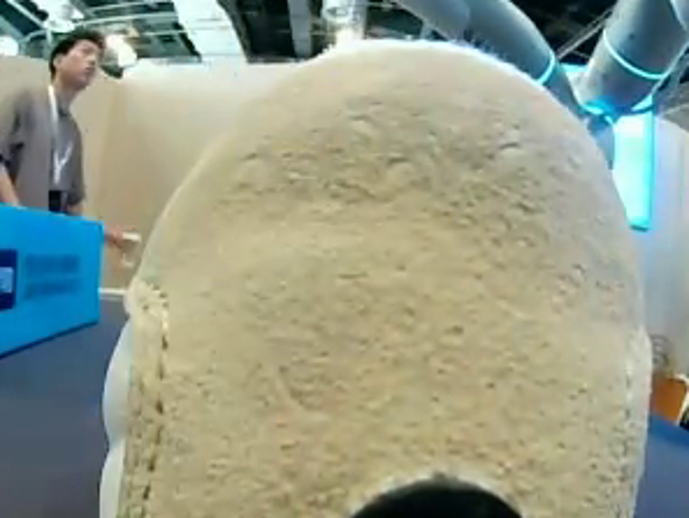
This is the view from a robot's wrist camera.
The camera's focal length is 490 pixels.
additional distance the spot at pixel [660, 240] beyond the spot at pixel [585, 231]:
79.6in
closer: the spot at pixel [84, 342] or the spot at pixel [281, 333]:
the spot at pixel [281, 333]
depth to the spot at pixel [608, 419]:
2.3in
